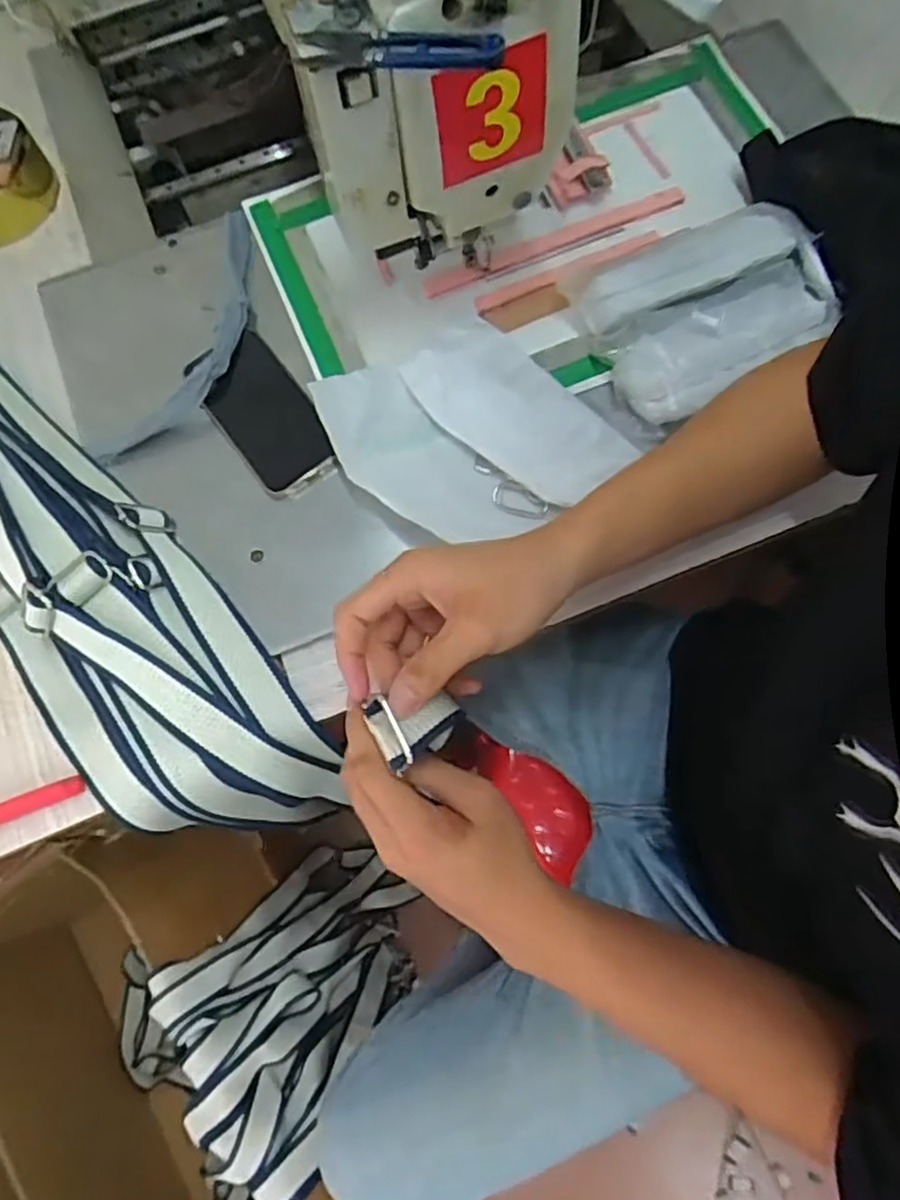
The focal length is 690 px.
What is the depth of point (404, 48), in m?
0.349
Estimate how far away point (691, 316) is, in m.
0.521
